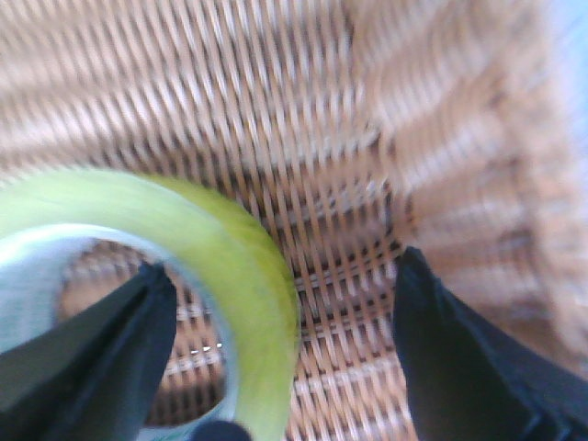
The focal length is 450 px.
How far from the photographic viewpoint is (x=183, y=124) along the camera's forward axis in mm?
182

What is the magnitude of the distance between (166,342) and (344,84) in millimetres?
116

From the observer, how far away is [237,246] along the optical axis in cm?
13.2

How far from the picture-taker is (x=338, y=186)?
17.9 centimetres

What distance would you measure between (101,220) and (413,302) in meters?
0.09

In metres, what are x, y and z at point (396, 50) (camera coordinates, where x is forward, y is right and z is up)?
(0.155, 0.035, 0.051)

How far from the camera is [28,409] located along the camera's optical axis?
6.1cm

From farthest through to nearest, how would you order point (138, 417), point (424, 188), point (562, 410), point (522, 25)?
point (424, 188)
point (522, 25)
point (138, 417)
point (562, 410)

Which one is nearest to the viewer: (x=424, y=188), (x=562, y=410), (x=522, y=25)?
(x=562, y=410)

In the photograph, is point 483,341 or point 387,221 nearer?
point 483,341

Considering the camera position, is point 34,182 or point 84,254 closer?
point 34,182

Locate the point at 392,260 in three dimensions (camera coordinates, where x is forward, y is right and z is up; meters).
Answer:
(0.178, 0.039, -0.024)

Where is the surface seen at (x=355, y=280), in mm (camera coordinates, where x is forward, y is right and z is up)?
(179, 24, -32)

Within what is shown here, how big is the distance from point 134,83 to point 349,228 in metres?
0.10

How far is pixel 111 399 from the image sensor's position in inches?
3.22

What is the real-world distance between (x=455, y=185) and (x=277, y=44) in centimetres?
8.8

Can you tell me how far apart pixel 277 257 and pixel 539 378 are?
0.10 metres

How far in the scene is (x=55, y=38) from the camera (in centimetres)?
18.4

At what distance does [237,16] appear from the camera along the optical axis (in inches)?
7.02

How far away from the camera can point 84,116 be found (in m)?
0.18

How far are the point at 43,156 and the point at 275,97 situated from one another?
9.8 centimetres

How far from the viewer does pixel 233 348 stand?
0.13 m

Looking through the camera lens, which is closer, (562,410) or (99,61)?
(562,410)
